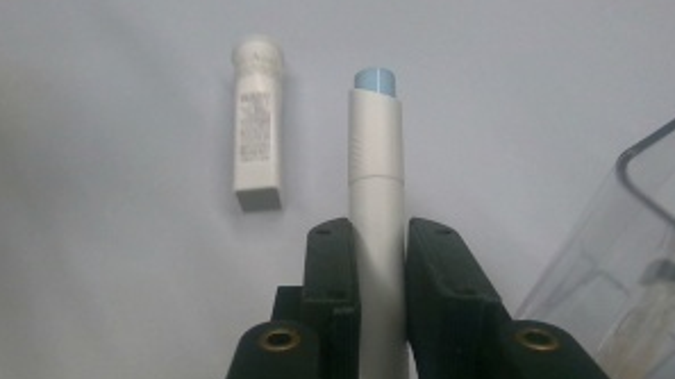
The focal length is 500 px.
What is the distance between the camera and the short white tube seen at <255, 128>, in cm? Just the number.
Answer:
21.6
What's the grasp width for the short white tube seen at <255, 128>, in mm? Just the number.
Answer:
20
